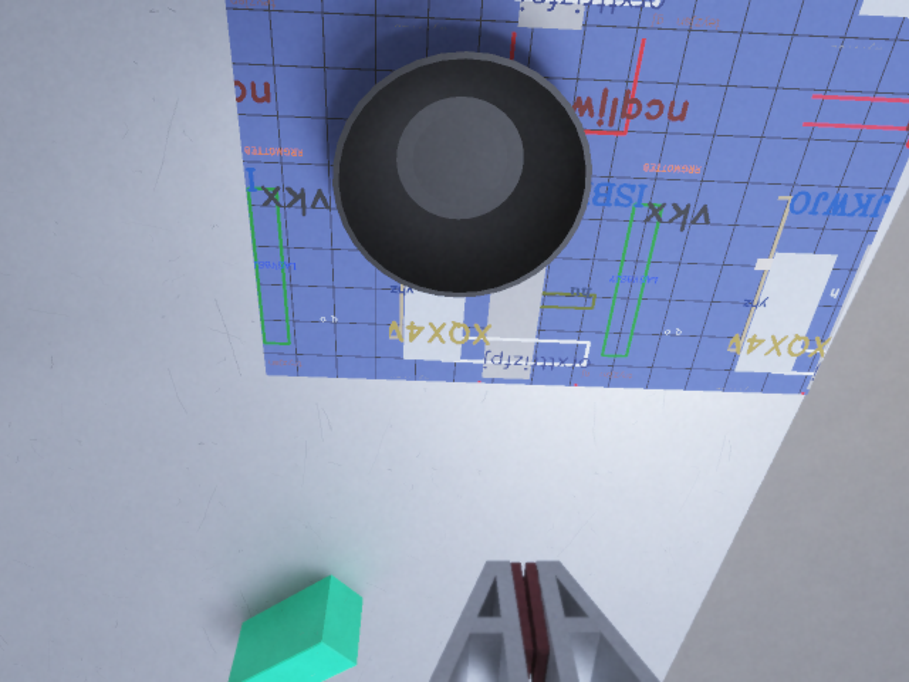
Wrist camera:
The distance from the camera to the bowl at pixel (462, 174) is 38.5 centimetres.
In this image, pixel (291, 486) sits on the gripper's left.
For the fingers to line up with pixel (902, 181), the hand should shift 23.9 centimetres right.
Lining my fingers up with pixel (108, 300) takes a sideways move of 20.6 centimetres left.
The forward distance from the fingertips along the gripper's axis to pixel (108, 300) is 29.6 centimetres.
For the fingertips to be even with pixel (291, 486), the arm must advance 30.0 centimetres.
